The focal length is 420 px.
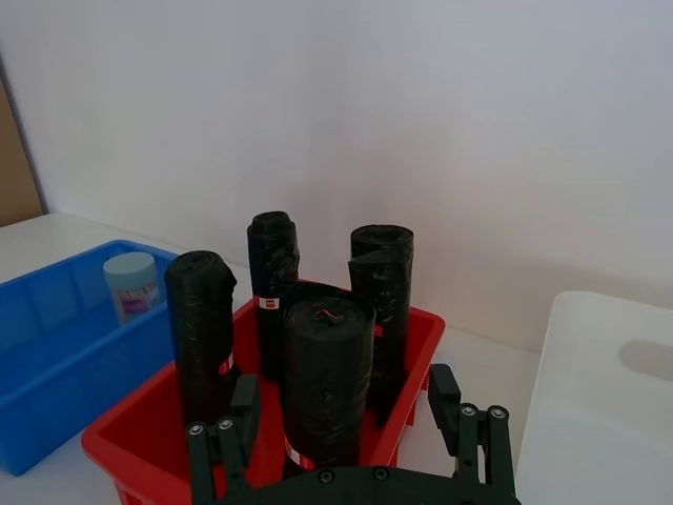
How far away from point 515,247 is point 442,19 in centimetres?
22.6

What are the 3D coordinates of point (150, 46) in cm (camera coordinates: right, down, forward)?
(-23.6, -26.5, 52.7)

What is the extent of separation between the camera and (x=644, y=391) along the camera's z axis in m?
0.331

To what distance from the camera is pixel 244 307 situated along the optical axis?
0.388 metres

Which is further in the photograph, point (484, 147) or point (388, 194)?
point (388, 194)

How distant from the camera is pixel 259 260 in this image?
339 mm

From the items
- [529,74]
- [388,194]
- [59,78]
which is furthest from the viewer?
[59,78]

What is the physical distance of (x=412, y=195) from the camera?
1.463 feet

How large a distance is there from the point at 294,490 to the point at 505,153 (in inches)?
14.17

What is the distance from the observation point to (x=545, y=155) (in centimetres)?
37.1

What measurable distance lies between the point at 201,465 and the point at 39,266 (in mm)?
604

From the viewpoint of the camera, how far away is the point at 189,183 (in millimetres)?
594

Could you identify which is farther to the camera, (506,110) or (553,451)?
(506,110)

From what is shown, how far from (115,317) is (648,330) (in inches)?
20.81

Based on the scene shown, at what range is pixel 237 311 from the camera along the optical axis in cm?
38.5

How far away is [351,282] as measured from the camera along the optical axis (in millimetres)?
315

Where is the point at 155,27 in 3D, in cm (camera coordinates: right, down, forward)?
(-22.4, -28.1, 51.3)

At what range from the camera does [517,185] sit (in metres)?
0.392

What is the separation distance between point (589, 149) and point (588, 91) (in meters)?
0.048

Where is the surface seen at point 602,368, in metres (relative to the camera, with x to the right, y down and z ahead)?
(0.222, 0.096, 0.341)

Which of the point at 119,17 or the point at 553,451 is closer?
the point at 553,451

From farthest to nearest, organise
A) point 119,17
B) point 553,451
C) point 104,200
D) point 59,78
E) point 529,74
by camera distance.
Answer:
1. point 104,200
2. point 59,78
3. point 119,17
4. point 529,74
5. point 553,451

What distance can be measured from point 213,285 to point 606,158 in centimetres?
33.5
